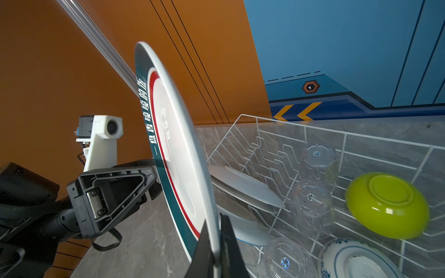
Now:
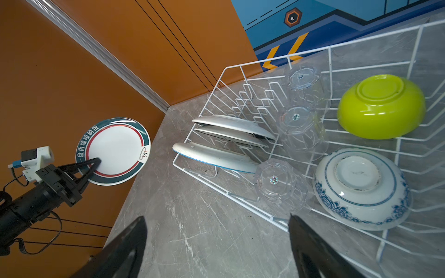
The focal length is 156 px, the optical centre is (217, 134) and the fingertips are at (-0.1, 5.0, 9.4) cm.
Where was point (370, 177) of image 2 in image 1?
out of view
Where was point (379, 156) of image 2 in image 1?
[388, 262]
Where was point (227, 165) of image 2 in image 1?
[239, 236]
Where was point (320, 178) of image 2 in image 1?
[328, 267]
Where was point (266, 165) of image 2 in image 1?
[277, 242]
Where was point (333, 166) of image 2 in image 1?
[344, 261]
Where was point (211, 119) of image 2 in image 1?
[224, 174]
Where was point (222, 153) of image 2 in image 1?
[233, 217]
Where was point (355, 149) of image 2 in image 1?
[365, 246]
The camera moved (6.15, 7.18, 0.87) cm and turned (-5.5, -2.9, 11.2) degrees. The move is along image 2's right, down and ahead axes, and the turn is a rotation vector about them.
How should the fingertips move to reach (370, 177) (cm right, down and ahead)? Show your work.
Same point in image 1: out of view, so can't triangulate
Depth ~ 20.5 cm
Right of the camera ~ 20.1 cm
Down from the camera ~ 5.3 cm
Offset = (right, down, depth) - fingertips = (20.1, 5.3, 20.5) - (-0.1, 5.0, 9.4) = (20.2, 0.3, 11.1) cm
If I closed now, would that point be between the fingertips? no
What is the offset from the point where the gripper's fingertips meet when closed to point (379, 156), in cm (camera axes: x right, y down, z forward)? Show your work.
Same point in image 1: (388, 262)
Lens distortion: small, but non-square pixels can throw off triangulation
Depth ~ 22.1 cm
Right of the camera ~ 23.0 cm
Down from the camera ~ 2.9 cm
Offset = (right, down, depth) - fingertips = (23.0, 2.9, 22.1) - (-0.1, 5.0, 9.4) = (23.1, -2.1, 12.7) cm
If I closed now, would that point be between the fingertips? no
